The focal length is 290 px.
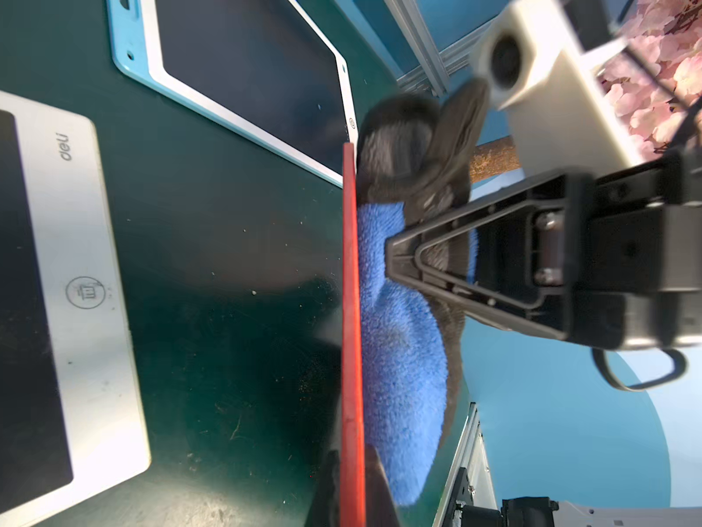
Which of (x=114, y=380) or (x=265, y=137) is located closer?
(x=114, y=380)

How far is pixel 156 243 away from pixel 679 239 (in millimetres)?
220

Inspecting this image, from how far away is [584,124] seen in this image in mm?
128

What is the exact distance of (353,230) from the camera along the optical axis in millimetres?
112

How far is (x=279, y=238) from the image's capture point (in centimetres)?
23.4

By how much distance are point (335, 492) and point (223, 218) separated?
168 mm

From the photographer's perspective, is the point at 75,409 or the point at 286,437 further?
the point at 286,437

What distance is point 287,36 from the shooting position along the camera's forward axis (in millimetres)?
299

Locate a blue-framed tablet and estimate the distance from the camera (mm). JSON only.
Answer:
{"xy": [247, 73], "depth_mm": 239}

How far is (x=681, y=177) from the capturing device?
0.102 m

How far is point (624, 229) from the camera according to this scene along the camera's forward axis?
110 mm

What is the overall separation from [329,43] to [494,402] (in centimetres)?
69.7

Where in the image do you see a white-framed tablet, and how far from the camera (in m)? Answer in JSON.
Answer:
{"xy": [83, 255], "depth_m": 0.127}

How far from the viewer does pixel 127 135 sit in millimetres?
155

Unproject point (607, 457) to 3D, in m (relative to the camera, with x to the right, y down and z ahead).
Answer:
(0.509, 0.358, 0.558)

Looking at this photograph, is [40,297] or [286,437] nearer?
[40,297]

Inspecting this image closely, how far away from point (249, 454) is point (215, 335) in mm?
71

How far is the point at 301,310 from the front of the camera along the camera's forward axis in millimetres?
238

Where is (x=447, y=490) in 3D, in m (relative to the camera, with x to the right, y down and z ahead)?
(0.148, 0.326, 0.431)
